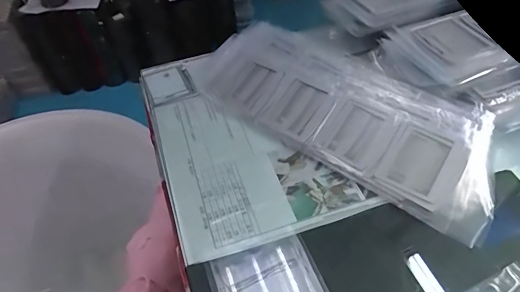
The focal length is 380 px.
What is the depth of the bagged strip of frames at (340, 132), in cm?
42.2
